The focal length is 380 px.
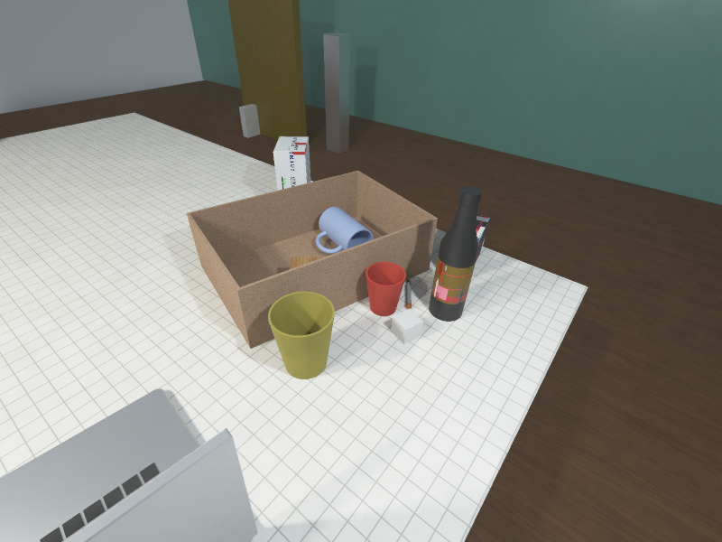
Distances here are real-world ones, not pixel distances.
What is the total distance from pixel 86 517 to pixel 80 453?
81mm

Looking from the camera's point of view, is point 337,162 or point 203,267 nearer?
point 203,267

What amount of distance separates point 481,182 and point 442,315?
218.1 cm

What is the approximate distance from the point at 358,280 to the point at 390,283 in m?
0.06

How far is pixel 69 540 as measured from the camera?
197mm

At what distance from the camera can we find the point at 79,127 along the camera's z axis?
4.674 ft

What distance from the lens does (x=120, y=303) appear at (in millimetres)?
671

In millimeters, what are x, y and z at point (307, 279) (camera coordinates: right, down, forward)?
(-84, 13, 591)

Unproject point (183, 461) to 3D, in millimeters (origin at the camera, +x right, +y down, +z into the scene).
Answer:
(-108, 115, 231)

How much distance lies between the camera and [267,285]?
21.72 inches

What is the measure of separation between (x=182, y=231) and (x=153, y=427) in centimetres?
50.5

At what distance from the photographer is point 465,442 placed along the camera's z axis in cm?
48.5

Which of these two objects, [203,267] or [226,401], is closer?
[226,401]

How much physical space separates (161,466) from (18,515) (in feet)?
0.45

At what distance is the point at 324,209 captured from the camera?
0.86 metres

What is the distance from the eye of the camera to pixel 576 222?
2.19m

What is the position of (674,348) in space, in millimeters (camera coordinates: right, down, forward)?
(1186, 292, 1437)

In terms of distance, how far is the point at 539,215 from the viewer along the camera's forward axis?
224.7 centimetres

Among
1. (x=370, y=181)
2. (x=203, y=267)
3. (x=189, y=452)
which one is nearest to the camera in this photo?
(x=189, y=452)

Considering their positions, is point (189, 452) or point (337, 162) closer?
point (189, 452)

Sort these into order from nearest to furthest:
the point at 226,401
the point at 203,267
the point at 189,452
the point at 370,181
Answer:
1. the point at 189,452
2. the point at 226,401
3. the point at 203,267
4. the point at 370,181

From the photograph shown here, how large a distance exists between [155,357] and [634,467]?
126.4 centimetres

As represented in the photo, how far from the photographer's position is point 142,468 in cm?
43.7
